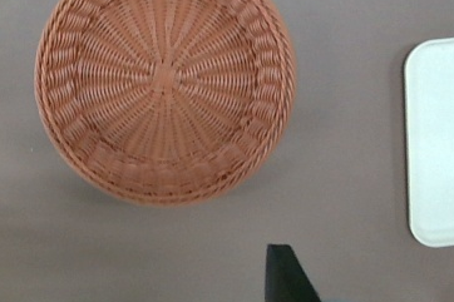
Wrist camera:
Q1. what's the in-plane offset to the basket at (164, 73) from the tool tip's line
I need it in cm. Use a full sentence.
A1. The planar move that aligns the end effector with the basket is 1.7cm right and 0.8cm up.

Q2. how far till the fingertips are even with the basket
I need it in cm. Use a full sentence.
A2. Along where the gripper points, the separation between its tips and the basket is 42.8cm.

